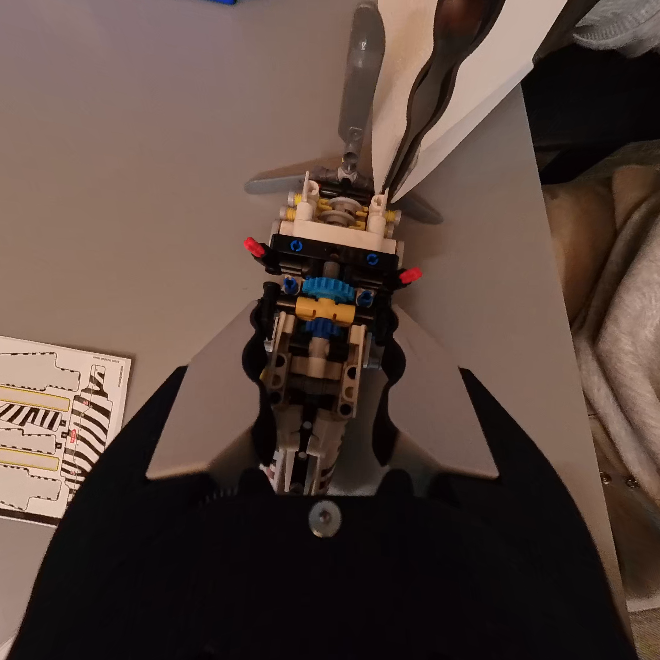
What's the z-distance of the spot at (531, 336) from the camera?
A) 17 cm
B) 45 cm
C) 28 cm
A
camera to the spot at (156, 434) distance pls
A) 13 cm
B) 7 cm
B
How far away does the spot at (583, 76) sit from the point where this was shot?
A) 11 cm
B) 23 cm
C) 6 cm
D) 3 cm
B
Estimate how far from the lens the spot at (430, 76) is.
A) 28 cm
B) 18 cm
C) 45 cm
D) 11 cm
B
Which is the more faraway one, the spot at (560, 498) or the spot at (45, 506)?
A) the spot at (560, 498)
B) the spot at (45, 506)
B
Please tell me the depth of the spot at (396, 48) as seen from the camera.
A) 91 cm
B) 21 cm
C) 10 cm
D) 44 cm
C
